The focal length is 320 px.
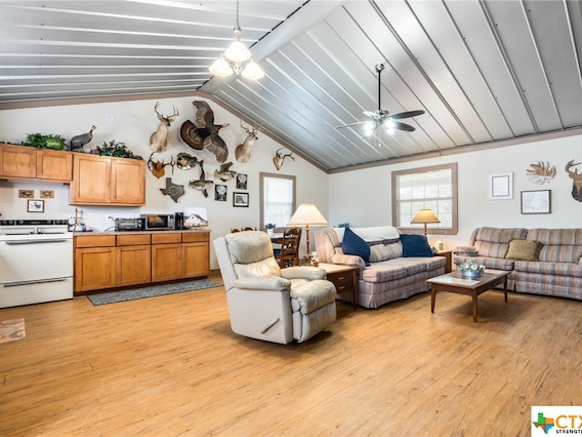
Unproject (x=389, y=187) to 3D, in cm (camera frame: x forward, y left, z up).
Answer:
(748, -233, 74)

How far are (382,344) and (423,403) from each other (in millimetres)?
955

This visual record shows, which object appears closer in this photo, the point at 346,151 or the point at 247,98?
the point at 247,98

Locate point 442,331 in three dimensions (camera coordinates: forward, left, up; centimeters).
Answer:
(326, -155, -116)

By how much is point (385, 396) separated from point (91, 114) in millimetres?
5891

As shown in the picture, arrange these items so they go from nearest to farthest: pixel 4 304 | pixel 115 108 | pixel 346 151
pixel 4 304, pixel 115 108, pixel 346 151

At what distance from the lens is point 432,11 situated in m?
3.55

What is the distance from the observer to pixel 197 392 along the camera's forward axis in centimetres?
218

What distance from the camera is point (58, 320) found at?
146 inches

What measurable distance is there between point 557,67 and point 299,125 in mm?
4242

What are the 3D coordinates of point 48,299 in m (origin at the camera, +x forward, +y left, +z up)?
(4.47, 3.37, -1.12)

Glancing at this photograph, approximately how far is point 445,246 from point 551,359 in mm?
4158

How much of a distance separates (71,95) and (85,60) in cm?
139

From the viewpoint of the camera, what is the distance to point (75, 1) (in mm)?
2940

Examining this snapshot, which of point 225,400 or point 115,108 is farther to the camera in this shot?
point 115,108

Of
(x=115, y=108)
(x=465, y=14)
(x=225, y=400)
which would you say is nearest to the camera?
(x=225, y=400)

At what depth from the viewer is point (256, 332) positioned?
299 centimetres

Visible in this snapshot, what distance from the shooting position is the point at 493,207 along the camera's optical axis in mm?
5939

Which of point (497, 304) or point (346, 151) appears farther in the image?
point (346, 151)

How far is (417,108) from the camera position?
5.33m

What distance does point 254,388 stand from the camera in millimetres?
2217

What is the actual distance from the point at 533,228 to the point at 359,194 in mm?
3707

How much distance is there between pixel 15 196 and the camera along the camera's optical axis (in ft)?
15.5
